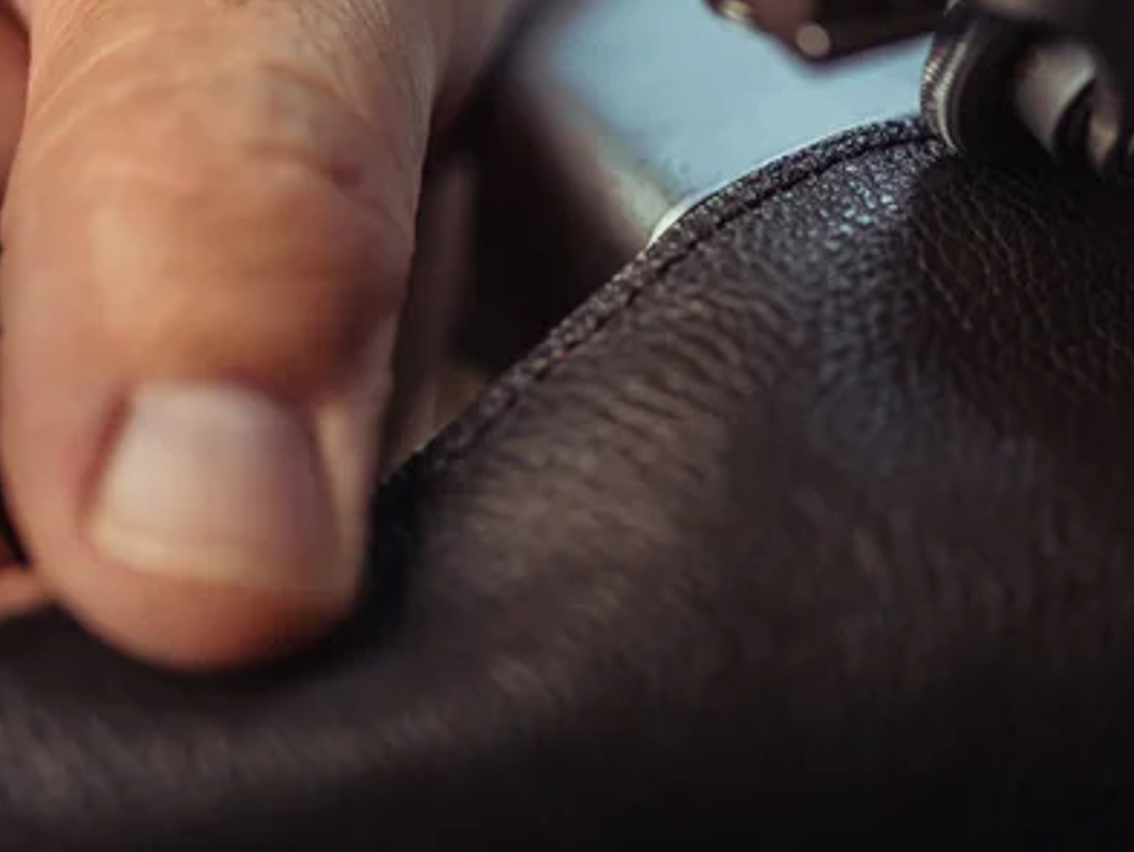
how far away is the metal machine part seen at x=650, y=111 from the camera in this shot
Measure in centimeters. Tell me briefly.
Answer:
It's roughly 21.7 centimeters from the lens.
